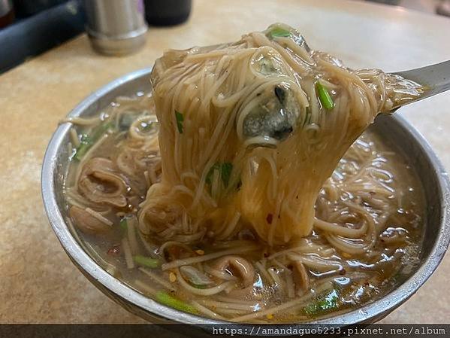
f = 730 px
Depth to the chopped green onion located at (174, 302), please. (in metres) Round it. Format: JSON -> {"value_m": 0.26}
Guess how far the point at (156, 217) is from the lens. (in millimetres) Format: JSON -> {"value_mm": 287}
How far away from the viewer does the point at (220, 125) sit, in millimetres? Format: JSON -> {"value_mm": 256}
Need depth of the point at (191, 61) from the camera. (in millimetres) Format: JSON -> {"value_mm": 270}
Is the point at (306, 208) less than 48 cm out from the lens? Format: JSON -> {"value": true}
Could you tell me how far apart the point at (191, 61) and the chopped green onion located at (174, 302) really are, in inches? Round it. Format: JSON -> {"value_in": 3}
